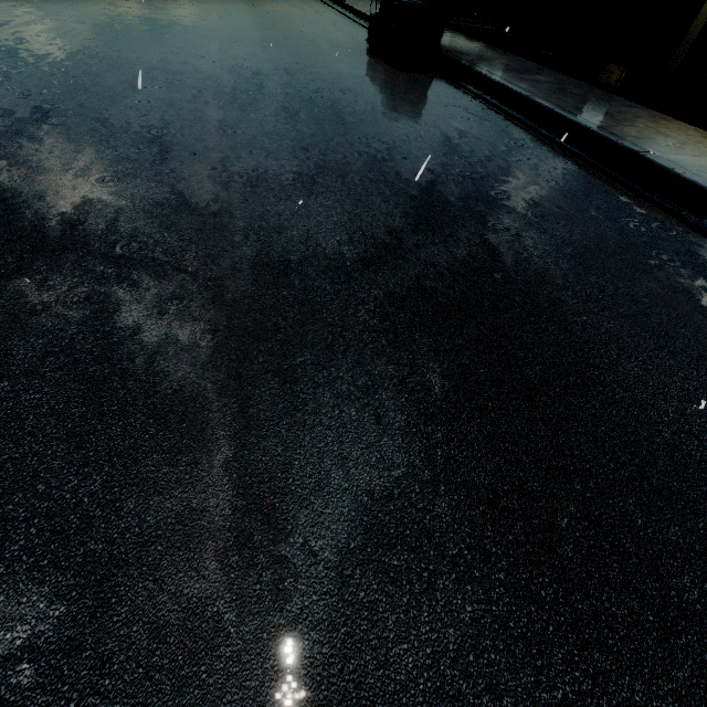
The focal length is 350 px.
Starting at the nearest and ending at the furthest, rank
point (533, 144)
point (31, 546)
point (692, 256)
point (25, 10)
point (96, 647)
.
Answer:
point (96, 647) → point (31, 546) → point (692, 256) → point (533, 144) → point (25, 10)

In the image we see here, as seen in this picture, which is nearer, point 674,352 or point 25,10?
point 674,352

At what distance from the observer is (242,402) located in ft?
6.30

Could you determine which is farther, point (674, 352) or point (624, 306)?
point (624, 306)

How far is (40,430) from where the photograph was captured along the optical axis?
1.70 m

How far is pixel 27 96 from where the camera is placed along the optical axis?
4.64 meters

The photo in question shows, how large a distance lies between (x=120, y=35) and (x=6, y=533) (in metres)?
10.5

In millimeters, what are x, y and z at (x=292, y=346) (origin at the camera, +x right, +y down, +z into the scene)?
(-387, -45, 2229)

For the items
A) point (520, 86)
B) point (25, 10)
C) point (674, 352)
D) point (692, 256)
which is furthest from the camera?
point (25, 10)

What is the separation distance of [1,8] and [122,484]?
516 inches

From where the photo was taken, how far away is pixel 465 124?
19.6 ft

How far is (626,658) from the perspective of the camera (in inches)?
53.2

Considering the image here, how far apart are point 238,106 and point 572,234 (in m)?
4.99

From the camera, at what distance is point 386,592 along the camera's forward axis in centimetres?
141

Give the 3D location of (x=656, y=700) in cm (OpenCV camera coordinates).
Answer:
(110, 126, 128)

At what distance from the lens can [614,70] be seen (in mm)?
11766

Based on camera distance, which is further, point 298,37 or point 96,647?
point 298,37

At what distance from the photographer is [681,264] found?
350 cm

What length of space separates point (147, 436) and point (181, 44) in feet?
32.0

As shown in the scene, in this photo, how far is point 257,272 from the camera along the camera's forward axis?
2.69 meters

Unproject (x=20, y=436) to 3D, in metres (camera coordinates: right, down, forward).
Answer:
(-1.57, 0.39, 1.67)

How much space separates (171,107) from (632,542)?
667 centimetres

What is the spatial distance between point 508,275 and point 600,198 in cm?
258
